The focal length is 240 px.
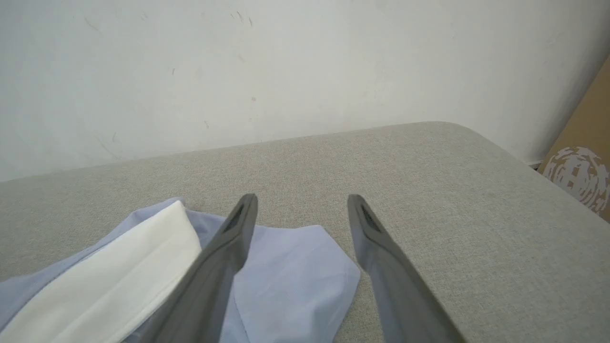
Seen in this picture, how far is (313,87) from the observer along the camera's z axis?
0.545m

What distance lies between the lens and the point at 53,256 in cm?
25.1

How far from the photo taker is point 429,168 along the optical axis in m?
0.339

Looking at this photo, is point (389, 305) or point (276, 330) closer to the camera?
point (389, 305)

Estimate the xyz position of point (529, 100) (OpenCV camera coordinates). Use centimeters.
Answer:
(63.7, -20.0, 63.0)

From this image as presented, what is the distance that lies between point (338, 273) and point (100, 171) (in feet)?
1.477

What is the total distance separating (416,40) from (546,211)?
1.354ft

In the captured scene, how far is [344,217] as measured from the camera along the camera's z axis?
0.268 meters

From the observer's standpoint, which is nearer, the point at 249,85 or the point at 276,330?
the point at 276,330

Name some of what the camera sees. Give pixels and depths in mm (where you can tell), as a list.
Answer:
- cardboard box (584, 162)
- garment (290, 281): 211 mm

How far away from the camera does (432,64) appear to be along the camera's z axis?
53.9cm

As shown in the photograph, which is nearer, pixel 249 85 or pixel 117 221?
pixel 117 221

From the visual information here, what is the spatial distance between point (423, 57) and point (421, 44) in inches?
1.25

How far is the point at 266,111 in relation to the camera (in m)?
0.568

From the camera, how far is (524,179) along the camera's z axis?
31.0 centimetres

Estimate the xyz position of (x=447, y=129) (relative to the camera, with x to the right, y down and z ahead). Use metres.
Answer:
(0.275, -0.079, 0.442)

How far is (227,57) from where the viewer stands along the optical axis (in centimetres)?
47.9

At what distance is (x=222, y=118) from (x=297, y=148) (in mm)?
251
